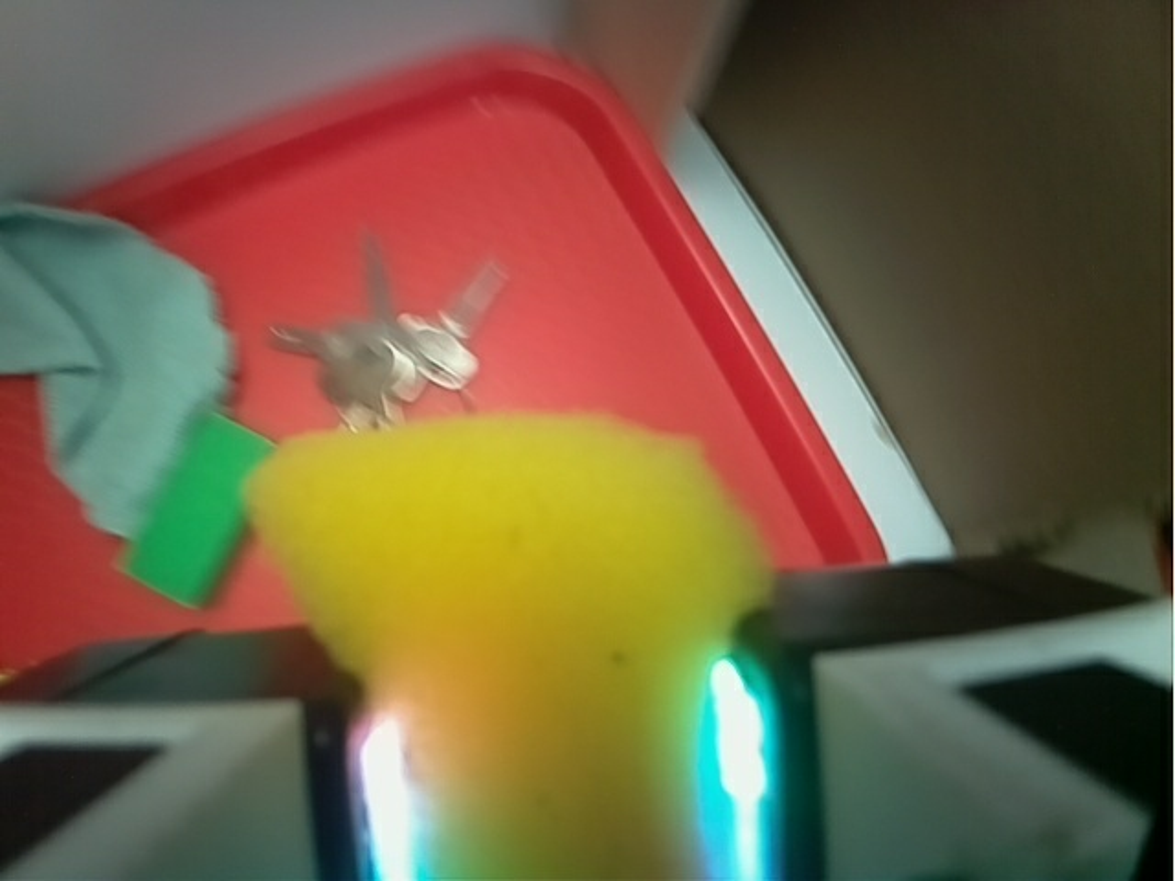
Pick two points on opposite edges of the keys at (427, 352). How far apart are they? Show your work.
Physical span: about 5.9 cm
Edge pixels: (367, 286), (465, 393)
Span in the image = sqrt((465 - 367)^2 + (393 - 286)^2) = 145 px
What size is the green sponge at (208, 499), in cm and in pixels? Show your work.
Physical span: about 6.2 cm
Edge pixels: (160, 593), (246, 428)
Span in the image = sqrt((246 - 160)^2 + (593 - 428)^2) = 186 px
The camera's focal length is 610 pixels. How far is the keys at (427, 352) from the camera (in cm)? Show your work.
Distance from the camera = focal length * physical span / span in the image = 610 * 5.9 / 145 = 24.8 cm
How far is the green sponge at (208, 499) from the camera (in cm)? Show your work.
Distance from the camera = focal length * physical span / span in the image = 610 * 6.2 / 186 = 20.3 cm
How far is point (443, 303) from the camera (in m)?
0.242
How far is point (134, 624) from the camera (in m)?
0.202
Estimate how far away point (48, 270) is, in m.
0.209
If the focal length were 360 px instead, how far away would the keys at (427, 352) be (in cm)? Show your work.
Distance from the camera = focal length * physical span / span in the image = 360 * 5.9 / 145 = 14.6 cm
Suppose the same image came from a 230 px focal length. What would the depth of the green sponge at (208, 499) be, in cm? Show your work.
Distance from the camera = focal length * physical span / span in the image = 230 * 6.2 / 186 = 7.7 cm
